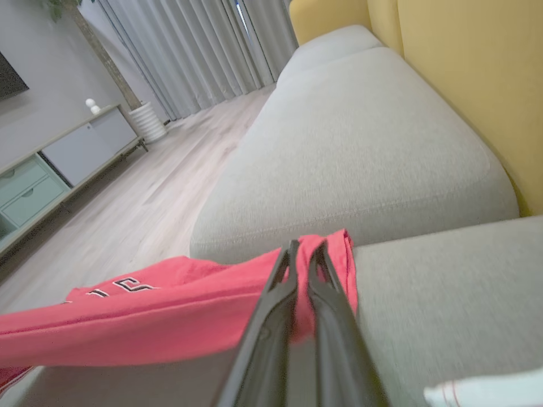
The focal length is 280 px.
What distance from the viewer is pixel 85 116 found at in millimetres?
2752

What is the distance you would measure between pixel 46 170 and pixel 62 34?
155.5 cm

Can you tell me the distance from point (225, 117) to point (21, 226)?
179.4 centimetres

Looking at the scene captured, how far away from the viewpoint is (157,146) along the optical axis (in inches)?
116.55

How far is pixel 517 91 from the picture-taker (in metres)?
0.335

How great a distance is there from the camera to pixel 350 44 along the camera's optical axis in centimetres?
138.1

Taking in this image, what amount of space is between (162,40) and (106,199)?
6.951 ft

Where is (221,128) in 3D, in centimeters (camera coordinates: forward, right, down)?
(253.2, -42.6, -64.5)

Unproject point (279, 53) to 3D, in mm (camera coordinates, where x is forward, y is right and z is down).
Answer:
(3136, 91, -1619)

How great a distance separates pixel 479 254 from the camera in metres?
0.228

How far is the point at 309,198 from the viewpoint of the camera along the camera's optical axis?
1.452 feet

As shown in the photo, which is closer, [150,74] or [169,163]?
[169,163]

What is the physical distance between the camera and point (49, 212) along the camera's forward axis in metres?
1.995

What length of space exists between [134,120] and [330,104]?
2.784m

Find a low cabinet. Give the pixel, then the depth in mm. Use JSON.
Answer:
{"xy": [23, 181], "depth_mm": 1897}

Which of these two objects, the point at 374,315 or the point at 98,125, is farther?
the point at 98,125

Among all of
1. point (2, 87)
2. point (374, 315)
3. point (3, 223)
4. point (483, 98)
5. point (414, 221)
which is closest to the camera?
point (374, 315)

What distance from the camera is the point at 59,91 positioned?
2.594 m
